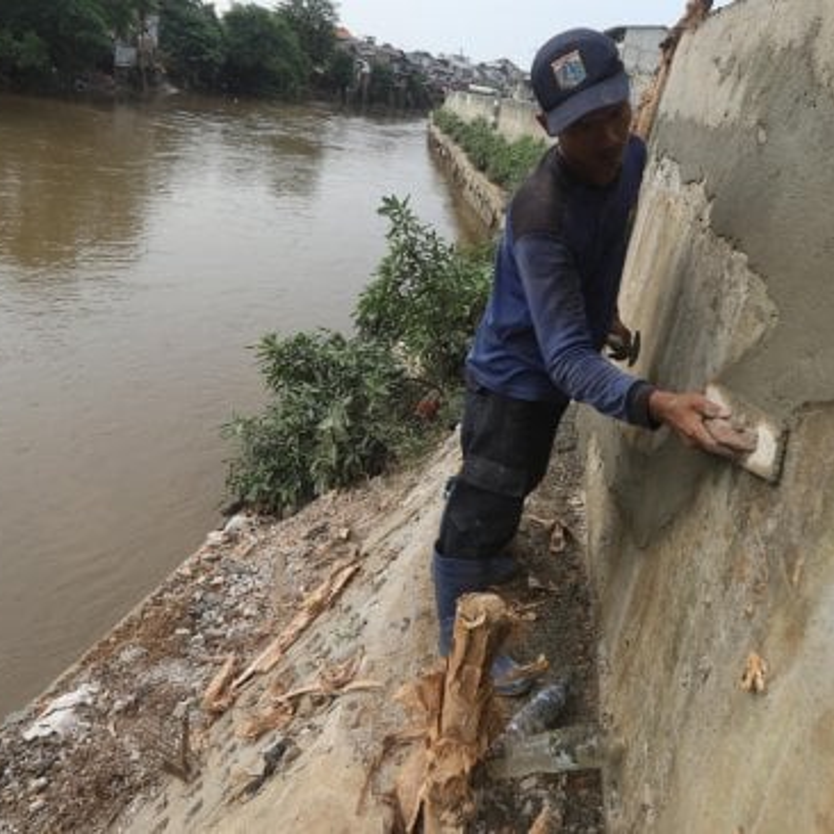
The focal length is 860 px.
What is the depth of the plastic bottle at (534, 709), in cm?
241.2
